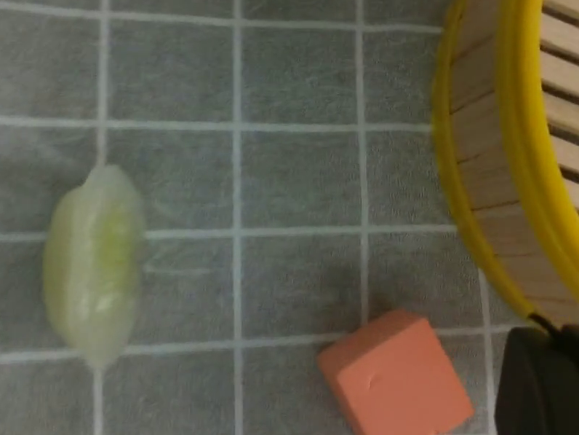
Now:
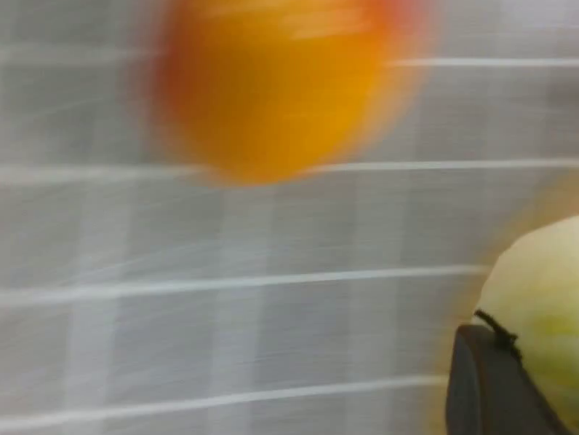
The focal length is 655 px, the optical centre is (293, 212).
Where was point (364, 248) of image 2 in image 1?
out of view
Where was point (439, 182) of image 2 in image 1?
out of view
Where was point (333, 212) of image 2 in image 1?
out of view
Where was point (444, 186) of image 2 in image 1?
out of view
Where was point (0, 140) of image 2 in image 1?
out of view
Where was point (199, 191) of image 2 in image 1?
out of view
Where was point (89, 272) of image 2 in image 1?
out of view
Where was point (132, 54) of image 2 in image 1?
out of view
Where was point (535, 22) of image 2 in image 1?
out of view
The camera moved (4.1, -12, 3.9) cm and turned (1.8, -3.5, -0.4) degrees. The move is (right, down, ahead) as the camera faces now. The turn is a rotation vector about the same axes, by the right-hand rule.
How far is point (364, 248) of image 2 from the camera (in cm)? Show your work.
Same point in image 1: out of view, so can't triangulate
Estimated depth ≈ 23.2 cm
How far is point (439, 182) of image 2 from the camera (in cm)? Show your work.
Same point in image 1: out of view, so can't triangulate
Estimated depth ≈ 23.8 cm
